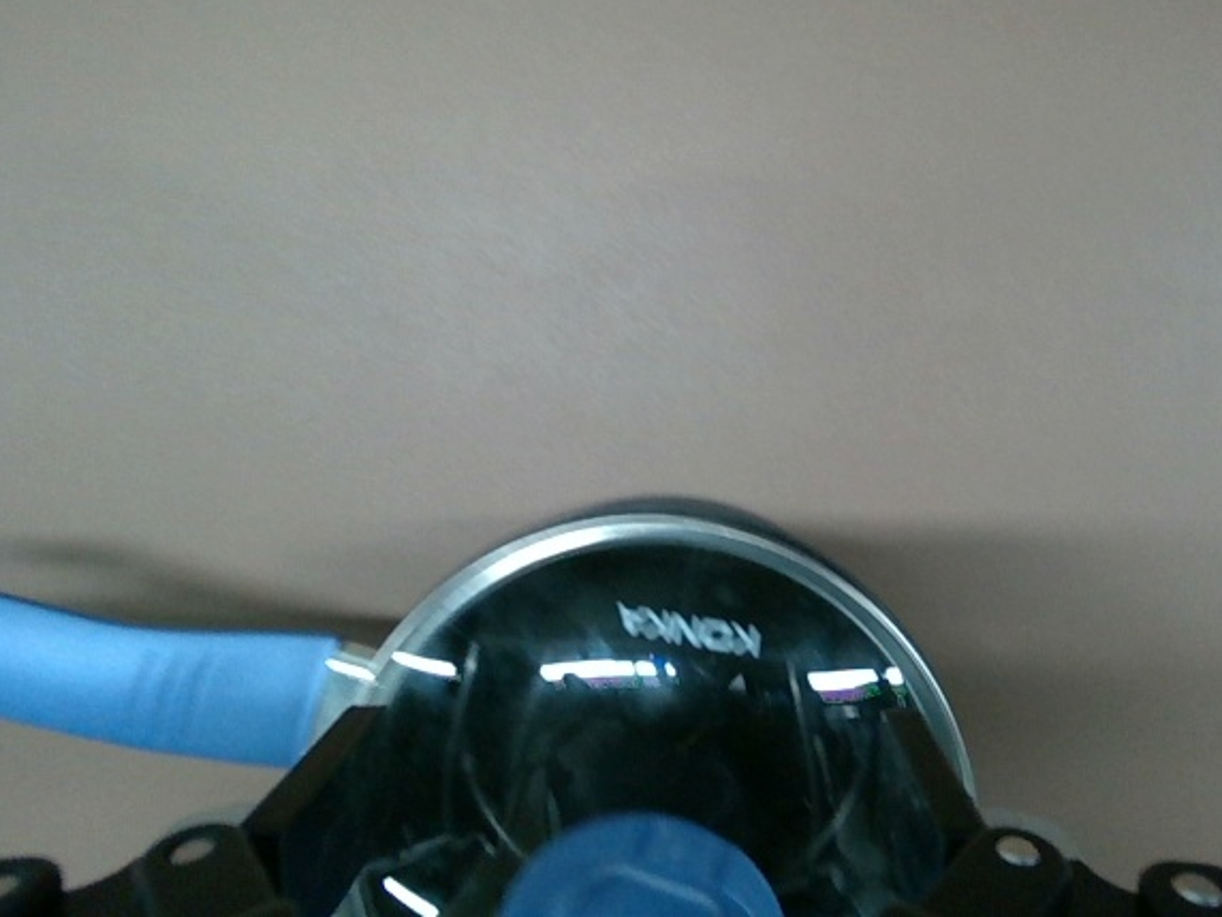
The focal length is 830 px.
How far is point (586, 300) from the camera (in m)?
0.300
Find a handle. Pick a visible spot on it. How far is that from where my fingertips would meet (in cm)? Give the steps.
Where the fingertips would meet: pixel (638, 726), depth ≈ 16.4 cm
Handle: pixel (167, 691), depth ≈ 23.0 cm
Forward = object depth − fingertip depth = 23.0 − 16.4 = 6.6 cm
Right of the fingertips ≈ -13.6 cm
Down from the fingertips ≈ 1.6 cm
Total distance = √(forward² + right² + down²) = √(6.6² + (-13.6)² + 1.6²) = 15.2 cm
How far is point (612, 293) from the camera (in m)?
0.299
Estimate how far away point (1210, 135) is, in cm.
29.5
